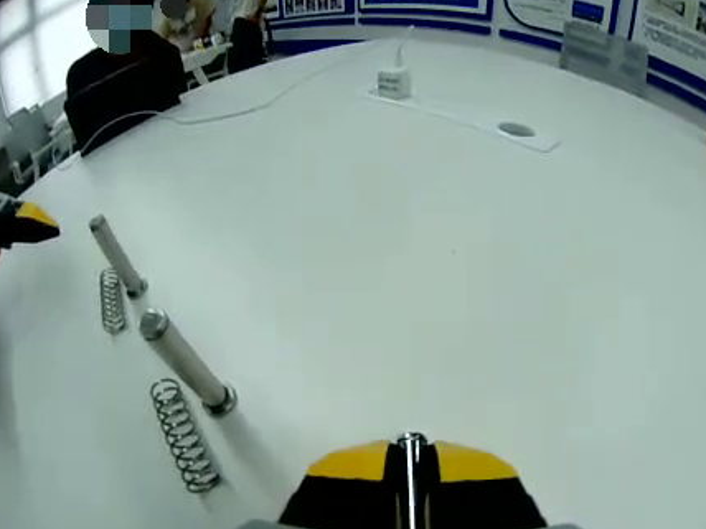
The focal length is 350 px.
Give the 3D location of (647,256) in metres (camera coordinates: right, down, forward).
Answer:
(0.198, -0.008, 0.174)

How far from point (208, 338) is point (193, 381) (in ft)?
0.162

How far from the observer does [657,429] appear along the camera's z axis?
0.316ft

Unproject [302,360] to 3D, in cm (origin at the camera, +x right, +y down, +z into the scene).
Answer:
(-2.3, 4.3, 15.2)

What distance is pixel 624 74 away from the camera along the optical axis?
3.374ft

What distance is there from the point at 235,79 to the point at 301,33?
9.681 feet

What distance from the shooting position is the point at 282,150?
0.317 metres

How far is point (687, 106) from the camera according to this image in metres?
0.988

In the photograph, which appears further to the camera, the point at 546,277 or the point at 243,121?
the point at 243,121

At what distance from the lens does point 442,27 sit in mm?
1875

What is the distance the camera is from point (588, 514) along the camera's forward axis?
0.082 metres

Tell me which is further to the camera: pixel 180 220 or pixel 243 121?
pixel 243 121

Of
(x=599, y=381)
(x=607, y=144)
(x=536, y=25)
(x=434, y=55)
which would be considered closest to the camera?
(x=599, y=381)

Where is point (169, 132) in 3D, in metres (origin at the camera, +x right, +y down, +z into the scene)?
(-0.280, -0.193, 0.439)

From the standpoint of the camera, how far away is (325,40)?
272.0 cm

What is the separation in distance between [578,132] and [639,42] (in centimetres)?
164.5

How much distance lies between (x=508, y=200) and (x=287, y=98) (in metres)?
0.370

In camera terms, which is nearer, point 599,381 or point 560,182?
point 599,381

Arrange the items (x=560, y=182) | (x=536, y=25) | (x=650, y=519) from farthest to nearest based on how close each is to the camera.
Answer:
(x=536, y=25)
(x=560, y=182)
(x=650, y=519)

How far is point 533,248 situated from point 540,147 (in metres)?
0.167

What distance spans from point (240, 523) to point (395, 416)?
78mm

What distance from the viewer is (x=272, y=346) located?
15.9 centimetres

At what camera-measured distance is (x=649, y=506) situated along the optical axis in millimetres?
73
